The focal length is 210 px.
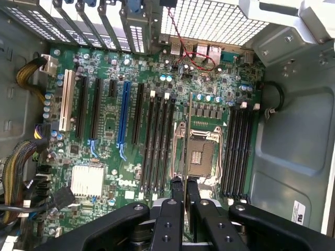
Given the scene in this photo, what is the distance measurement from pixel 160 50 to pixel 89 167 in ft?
0.66

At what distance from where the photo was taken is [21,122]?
0.26m

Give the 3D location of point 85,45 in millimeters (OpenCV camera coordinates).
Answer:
(-117, -119, 295)

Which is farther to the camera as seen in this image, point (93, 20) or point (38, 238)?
point (38, 238)

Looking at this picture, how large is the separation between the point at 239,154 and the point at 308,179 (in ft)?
0.38

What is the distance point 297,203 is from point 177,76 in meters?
0.22

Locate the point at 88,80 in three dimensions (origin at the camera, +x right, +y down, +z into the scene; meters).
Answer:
(-0.114, -0.069, 0.299)

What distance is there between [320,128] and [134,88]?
0.23 meters

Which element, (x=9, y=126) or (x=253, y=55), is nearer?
(x=9, y=126)

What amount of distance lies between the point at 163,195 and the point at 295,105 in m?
0.22

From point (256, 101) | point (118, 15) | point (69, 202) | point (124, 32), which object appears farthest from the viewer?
point (256, 101)

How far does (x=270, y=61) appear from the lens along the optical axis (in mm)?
255

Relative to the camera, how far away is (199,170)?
12.49 inches

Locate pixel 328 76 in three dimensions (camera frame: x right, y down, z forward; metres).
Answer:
(0.154, -0.049, 0.194)

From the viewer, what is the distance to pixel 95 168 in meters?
0.30

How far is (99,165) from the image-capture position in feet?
1.01

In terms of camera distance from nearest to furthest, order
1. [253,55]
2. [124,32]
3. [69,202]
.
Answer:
[124,32] → [69,202] → [253,55]

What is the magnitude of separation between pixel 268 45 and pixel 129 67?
187 millimetres

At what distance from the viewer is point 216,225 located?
85 mm

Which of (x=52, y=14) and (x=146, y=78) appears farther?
(x=146, y=78)

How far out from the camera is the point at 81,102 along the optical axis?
0.29 meters

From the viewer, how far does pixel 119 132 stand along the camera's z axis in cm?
30.0

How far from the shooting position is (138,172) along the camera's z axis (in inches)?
12.31
